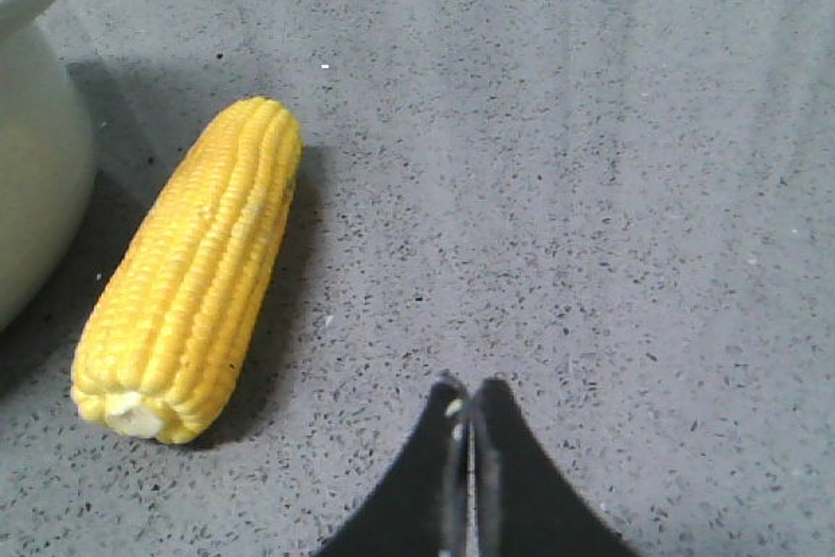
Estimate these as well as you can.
The breadth of the corn at pixel column 162, row 347 is about 4.8 cm.
Measured from the camera, the corn at pixel column 162, row 347 is 21.6 cm away.
